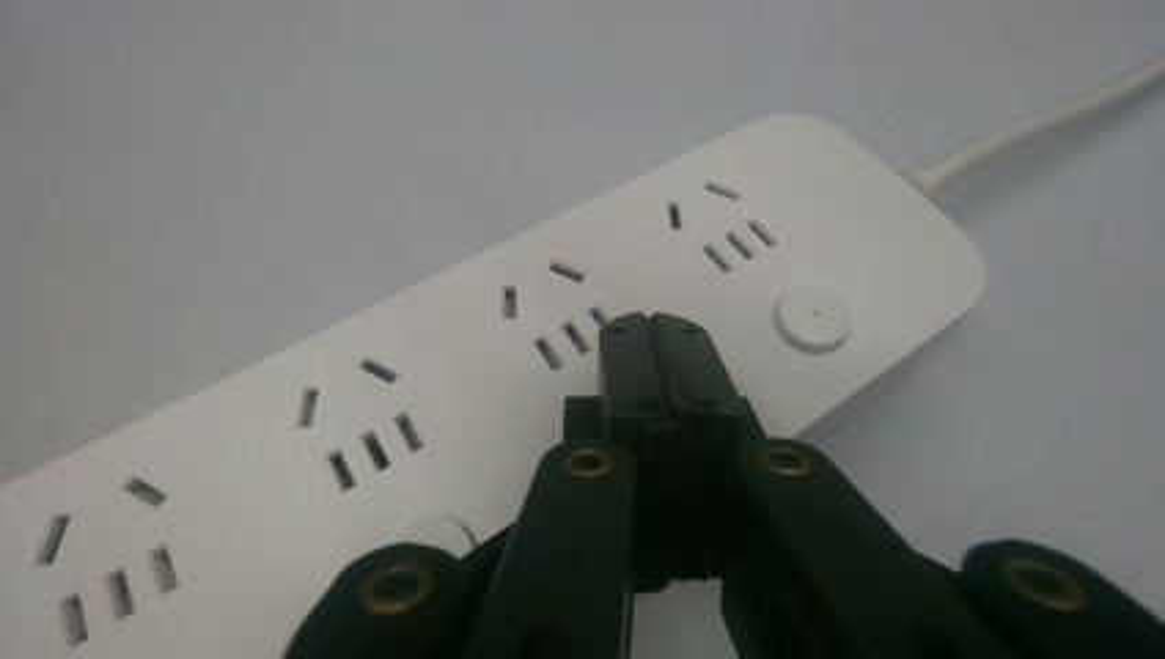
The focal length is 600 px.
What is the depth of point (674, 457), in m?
0.075
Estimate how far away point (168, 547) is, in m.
0.096
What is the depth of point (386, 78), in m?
0.202
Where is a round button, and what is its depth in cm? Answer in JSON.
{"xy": [811, 308], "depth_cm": 11.9}
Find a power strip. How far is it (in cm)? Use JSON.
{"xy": [182, 531], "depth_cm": 9.7}
